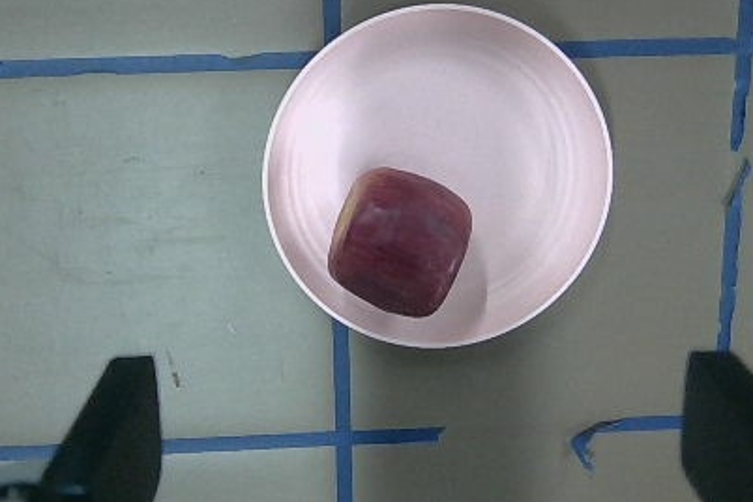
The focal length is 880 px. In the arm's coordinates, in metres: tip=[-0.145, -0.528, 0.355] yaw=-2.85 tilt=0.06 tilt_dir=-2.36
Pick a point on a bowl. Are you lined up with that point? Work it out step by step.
Bowl: at (446, 92)
Going straight down, the gripper lands at: (356, 123)
Error right in the picture ≈ 0.053 m
Error up in the picture ≈ 0.016 m
Picture right, in the arm's axes = (cos(yaw), sin(yaw)) = (cos(-2.85), sin(-2.85)) = (-0.958, -0.287)
Picture up, in the arm's axes = (-sin(yaw), cos(yaw)) = (0.287, -0.958)
Move = error right · picture right + error up · picture up = 0.053 · (-0.958, -0.287) + 0.016 · (0.287, -0.958) = (-0.046, -0.031) m
New position = tip + move = (-0.145, -0.528) + (-0.046, -0.031) = (-0.191, -0.559) m
Distance to move = √((-0.046)² + (-0.031)²) = 0.055 m
Lined up (within 0.02 m)? 0.055 ≥ 0.02, so no
